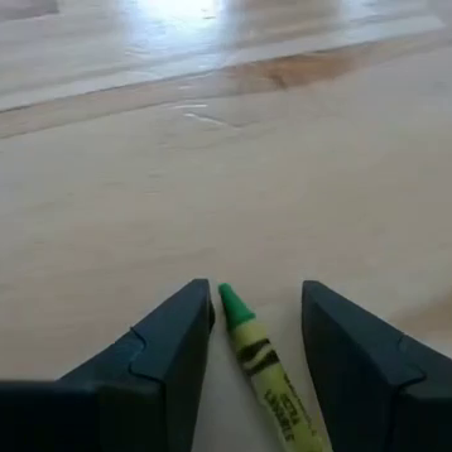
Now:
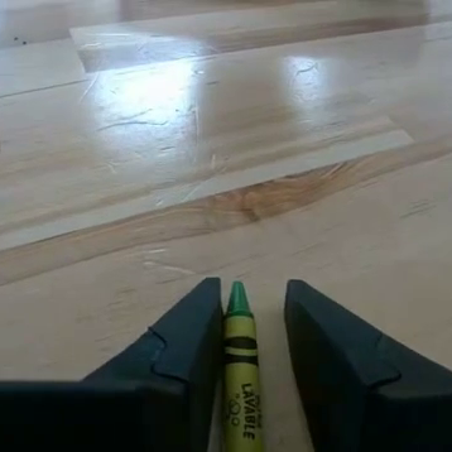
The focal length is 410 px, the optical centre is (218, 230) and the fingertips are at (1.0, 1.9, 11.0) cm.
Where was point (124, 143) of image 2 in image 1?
[170, 11]
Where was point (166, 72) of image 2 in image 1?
out of view
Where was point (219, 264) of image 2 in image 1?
[250, 120]
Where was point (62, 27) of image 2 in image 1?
out of view
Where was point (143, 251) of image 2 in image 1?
[185, 105]
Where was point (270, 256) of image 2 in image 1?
[299, 119]
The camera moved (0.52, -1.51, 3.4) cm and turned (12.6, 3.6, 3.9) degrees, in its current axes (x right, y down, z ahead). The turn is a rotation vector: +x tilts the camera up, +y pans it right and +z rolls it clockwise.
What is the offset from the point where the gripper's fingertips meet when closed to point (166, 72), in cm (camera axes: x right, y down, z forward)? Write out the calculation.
In image 1: out of view, so can't triangulate
Depth ≈ 15.9 cm
Right of the camera = (x - centre x) · depth / focal length = (166 - 218) · 15.9 / 410 = -2.0 cm
Down from the camera = (y - centre y) · depth / focal length = (72 - 230) · 15.9 / 410 = -6.1 cm
From the fingertips = (right, down, depth) - fingertips = (-2.0, -6.1, 15.9) - (1.0, 1.9, 11.0) = (-3.0, -8.0, 4.9) cm
Between the fingers? no
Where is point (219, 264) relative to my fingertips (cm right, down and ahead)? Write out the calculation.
In image 1: (250, 120)
Lens distortion: small
Corrected for the turn = (250, 120) rotated by (-12.6, -3.6, -3.9) degrees = (219, 212)
Disparity in y = 212 - 264 = -52 px
Pixels from centre = 212 - 230 = -18 px
Depth = (focal length · move down - pixels from centre · move ahead) / disparity = (410 · (-1.51) - (-18) · 3.4) / (-52) = (-619.1 - (-61.2)) / (-52) = -557.9 / (-52) = 10.7 cm
Right of the camera = (x - centre x) · depth / focal length = (219 - 218) · 10.7 / 410 = 0.0 cm
Down from the camera = (y - centre y) · depth / focal length = (264 - 230) · 10.7 / 410 = 0.9 cm
From the fingertips = (right, down, depth) - fingertips = (0.0, 0.9, 10.7) - (1.0, 1.9, 11.0) = (-1.0, -1.0, -0.3) cm
Between the fingers? maybe
